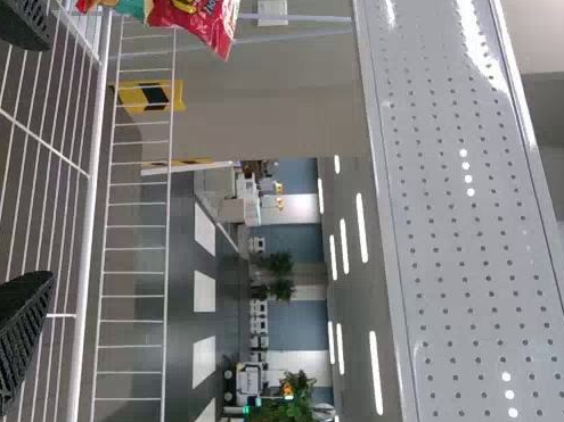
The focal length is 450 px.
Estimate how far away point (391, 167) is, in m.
0.526
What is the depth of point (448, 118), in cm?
54.1
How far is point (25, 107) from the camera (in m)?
0.761
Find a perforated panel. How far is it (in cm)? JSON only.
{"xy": [475, 172], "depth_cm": 51.7}
